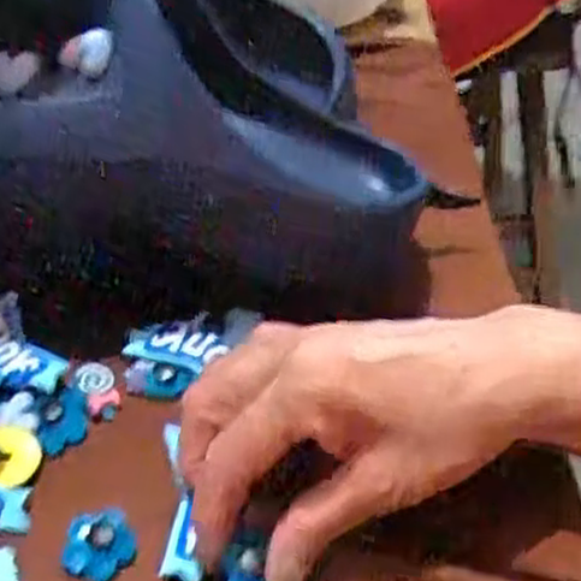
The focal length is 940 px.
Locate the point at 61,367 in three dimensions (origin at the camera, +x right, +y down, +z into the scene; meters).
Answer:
(-0.093, 0.031, 0.392)

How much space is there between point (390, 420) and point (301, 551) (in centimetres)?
5.7

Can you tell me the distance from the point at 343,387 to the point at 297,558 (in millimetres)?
64

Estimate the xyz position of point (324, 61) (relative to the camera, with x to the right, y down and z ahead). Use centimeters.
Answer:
(1.6, -11.0, 44.9)

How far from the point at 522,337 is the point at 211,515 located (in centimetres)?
12.3

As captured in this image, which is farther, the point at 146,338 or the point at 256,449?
the point at 146,338

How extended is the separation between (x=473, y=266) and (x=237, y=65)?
146 mm

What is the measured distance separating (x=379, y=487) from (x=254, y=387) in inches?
2.16

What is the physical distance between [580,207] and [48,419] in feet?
4.465

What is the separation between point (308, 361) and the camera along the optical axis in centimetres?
31.2

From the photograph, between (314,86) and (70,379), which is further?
(314,86)

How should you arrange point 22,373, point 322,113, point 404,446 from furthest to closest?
point 322,113, point 22,373, point 404,446

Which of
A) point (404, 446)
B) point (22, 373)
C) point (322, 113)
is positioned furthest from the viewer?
point (322, 113)

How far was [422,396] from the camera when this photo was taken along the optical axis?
303mm

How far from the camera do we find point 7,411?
1.254ft

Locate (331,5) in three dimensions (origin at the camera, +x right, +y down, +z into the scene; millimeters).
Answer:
(26, -179, 581)

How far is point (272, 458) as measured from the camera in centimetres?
31.6

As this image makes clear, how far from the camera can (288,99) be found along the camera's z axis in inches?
16.74

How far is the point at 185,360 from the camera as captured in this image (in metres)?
0.397

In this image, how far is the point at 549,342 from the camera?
32.5 centimetres

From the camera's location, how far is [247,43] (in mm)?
420

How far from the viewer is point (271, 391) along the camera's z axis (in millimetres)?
309
